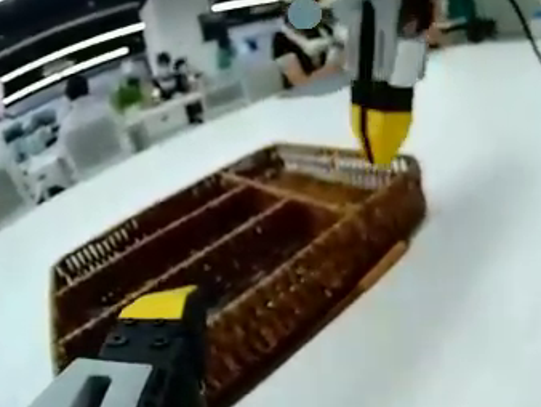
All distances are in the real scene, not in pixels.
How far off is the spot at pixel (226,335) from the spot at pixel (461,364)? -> 133 mm.
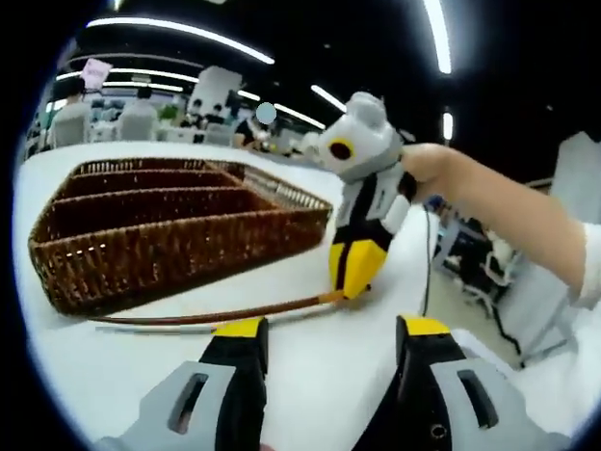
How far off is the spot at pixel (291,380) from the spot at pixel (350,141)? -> 196 mm.
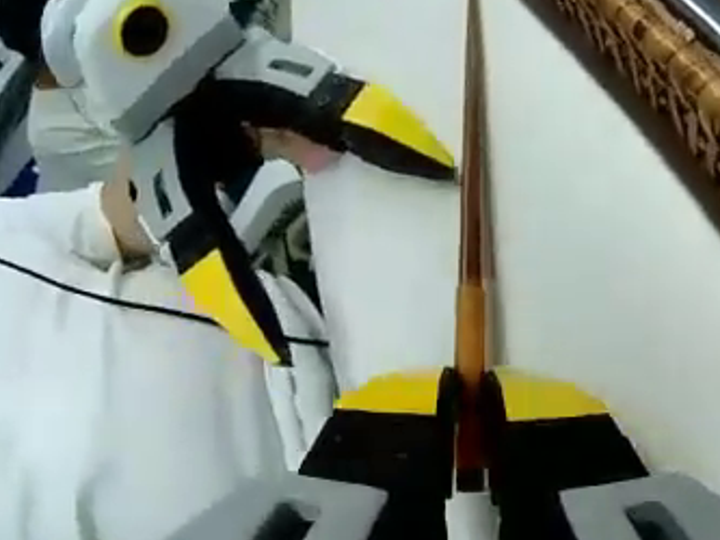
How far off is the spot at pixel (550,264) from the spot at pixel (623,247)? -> 24 mm.
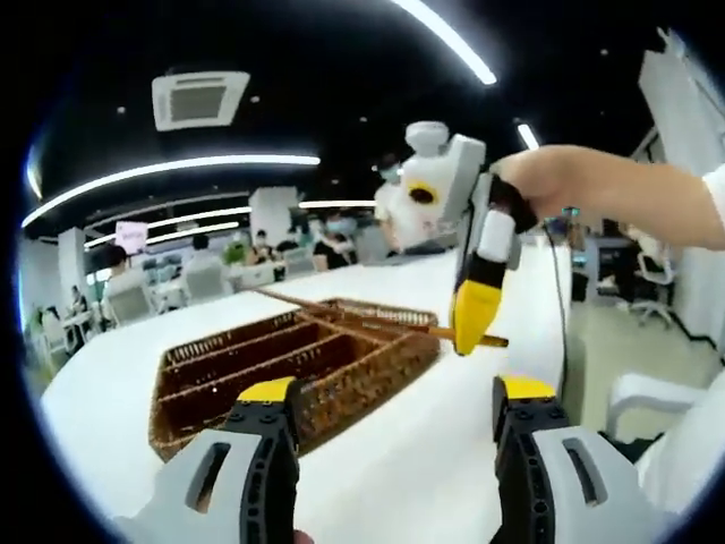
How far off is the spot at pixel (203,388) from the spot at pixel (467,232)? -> 288 mm.
